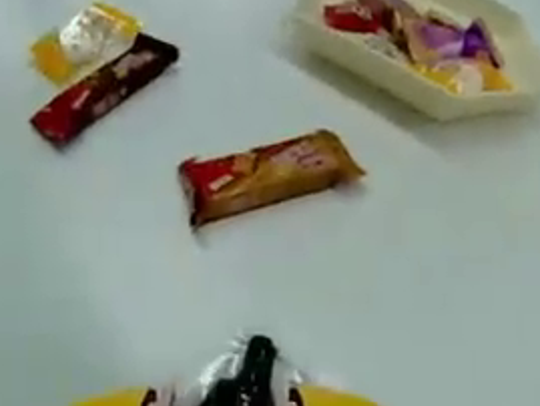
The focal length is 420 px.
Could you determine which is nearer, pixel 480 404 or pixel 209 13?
pixel 480 404

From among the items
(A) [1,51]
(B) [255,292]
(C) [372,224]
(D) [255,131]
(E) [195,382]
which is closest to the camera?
(E) [195,382]

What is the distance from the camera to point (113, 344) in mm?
144

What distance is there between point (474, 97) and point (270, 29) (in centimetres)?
15.4

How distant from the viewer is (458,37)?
0.868 feet

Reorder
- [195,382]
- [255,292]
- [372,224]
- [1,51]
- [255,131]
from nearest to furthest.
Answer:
1. [195,382]
2. [255,292]
3. [372,224]
4. [255,131]
5. [1,51]

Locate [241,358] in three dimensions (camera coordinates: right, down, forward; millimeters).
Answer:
(-9, 54, 140)

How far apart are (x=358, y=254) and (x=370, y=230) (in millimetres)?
15

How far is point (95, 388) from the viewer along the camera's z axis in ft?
0.432

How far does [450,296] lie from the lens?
16.8 cm

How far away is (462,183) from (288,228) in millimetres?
101

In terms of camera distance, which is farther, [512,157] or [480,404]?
[512,157]

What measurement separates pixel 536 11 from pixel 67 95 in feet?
1.698

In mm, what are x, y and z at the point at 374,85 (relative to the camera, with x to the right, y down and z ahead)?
(67, -73, 255)

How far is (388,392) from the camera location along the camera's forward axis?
0.141m

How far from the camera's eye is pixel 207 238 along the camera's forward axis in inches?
6.97

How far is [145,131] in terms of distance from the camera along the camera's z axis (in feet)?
0.705

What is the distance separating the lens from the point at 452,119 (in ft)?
0.792

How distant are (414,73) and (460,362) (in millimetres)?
151

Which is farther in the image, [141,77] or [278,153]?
[141,77]

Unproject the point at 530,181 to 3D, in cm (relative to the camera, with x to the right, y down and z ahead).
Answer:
(15.5, -1.1, 21.7)

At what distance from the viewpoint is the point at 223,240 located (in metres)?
0.177

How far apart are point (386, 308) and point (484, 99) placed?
141 mm
